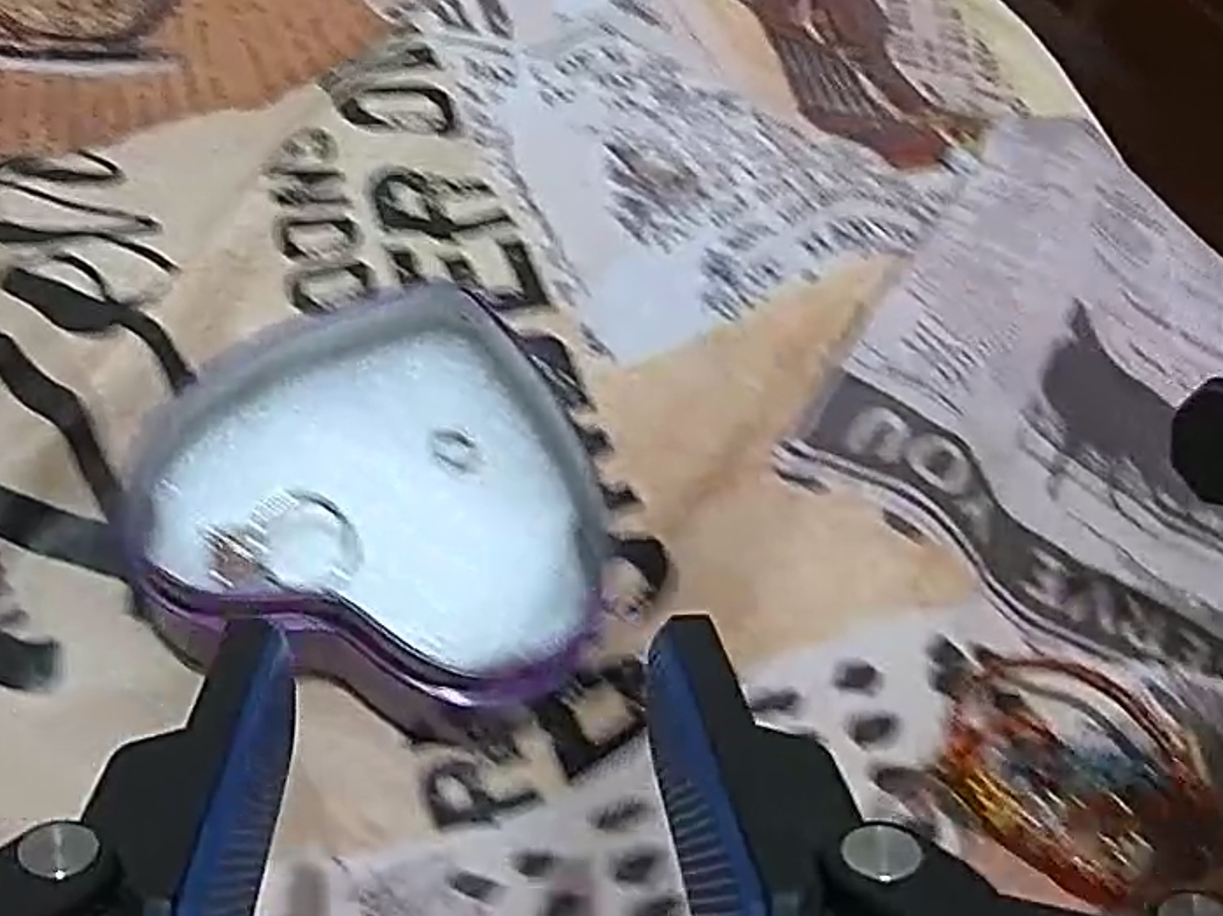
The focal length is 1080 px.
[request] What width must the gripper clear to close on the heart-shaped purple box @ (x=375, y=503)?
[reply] approximately 101 mm
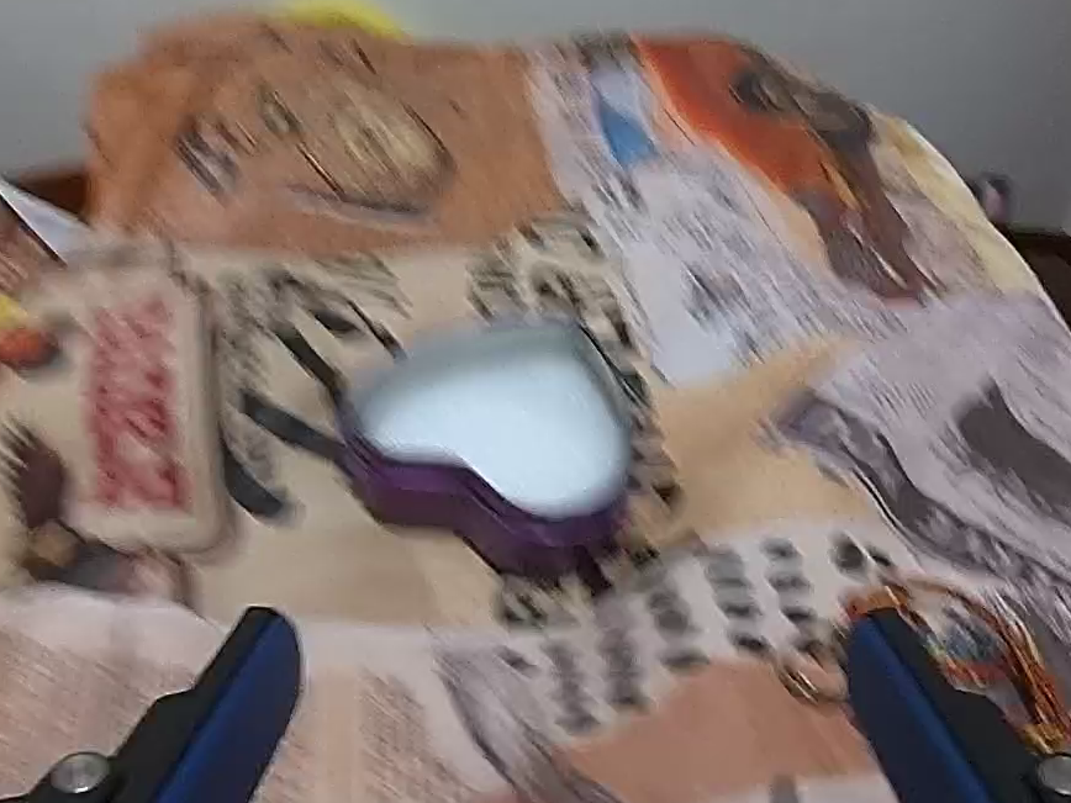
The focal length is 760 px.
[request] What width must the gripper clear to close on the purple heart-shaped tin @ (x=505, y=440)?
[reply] approximately 99 mm
